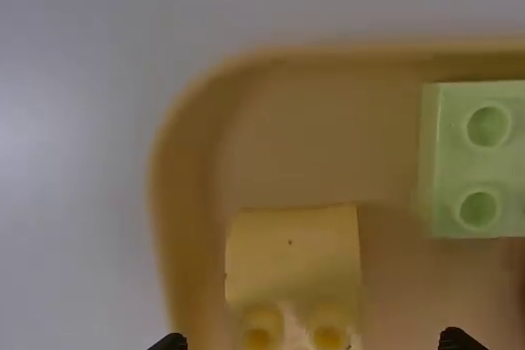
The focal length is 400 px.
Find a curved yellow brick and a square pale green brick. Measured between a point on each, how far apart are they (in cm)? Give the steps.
Curved yellow brick: pixel (292, 255), depth ≈ 9.1 cm
Square pale green brick: pixel (519, 160), depth ≈ 7.8 cm
Difference across the image ≈ 5.0 cm
Depth difference = 9.1 - 7.8 = 1.3 cm
Distance = √(difference across the image² + depth difference²) = √(5.0² + 1.3²) = 5.2 cm
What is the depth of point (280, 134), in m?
0.10
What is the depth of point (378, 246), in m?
0.11
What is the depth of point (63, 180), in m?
0.11
